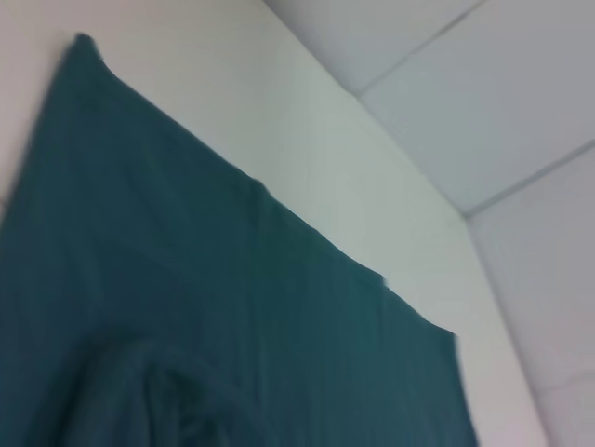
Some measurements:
Question: The spot at (332,244) is it farther from camera than the spot at (256,51)? (Y/N)
Answer: N.

Question: What distance separates the spot at (194,301) from the spot at (318,384)? (Unit: inches)
Answer: It comes to 4.8in.

Question: Which one is more in the foreground, the spot at (210,191) or the spot at (436,354)?
Answer: The spot at (210,191) is nearer.

